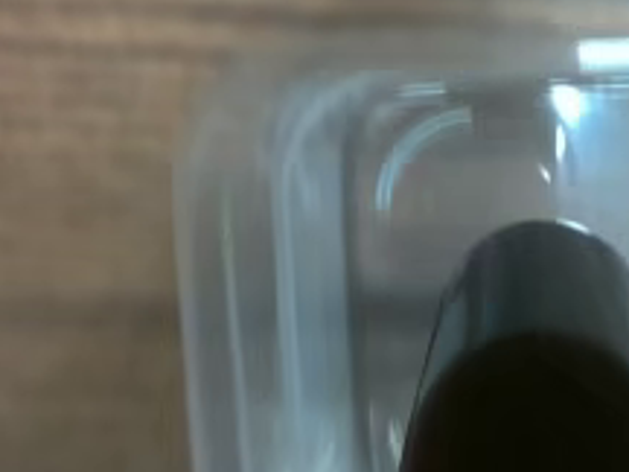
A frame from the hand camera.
Point (144, 50) is how far from the camera?
(1) 15.3 cm (2) 23.1 cm
=> 2
Give the depth of point (1, 205) relative to the camera.
(1) 24.3 cm (2) 34.5 cm
=> 1
Need depth of point (595, 21) from the camera.
(1) 10.8 cm (2) 5.4 cm (3) 21.4 cm
=> 3
Does point (470, 56) fall at a range of less than 10 cm from the camera?
(1) Yes (2) No
=> 2
What distance separates point (429, 266) from the camera?
(1) 12.2 cm (2) 23.0 cm
=> 2
